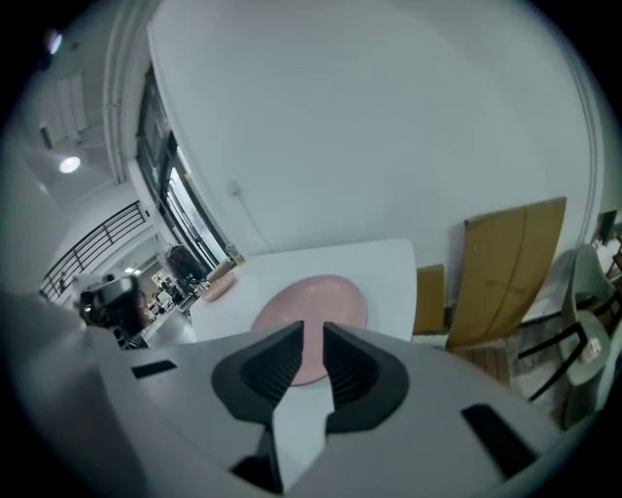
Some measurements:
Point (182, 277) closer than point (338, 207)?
nope
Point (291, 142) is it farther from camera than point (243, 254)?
nope
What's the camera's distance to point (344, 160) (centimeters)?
approximately 50.2 cm
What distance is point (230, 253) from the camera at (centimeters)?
approximately 99.8 cm
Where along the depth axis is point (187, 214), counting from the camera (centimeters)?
approximately 205.9 cm
